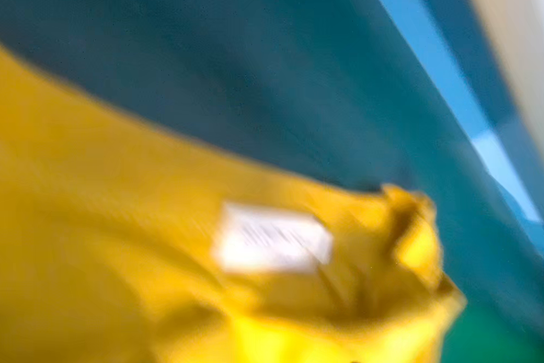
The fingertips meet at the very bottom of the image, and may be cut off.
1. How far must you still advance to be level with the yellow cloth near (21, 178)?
That'd be 0.9 cm.
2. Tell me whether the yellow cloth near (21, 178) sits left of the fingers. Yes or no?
yes
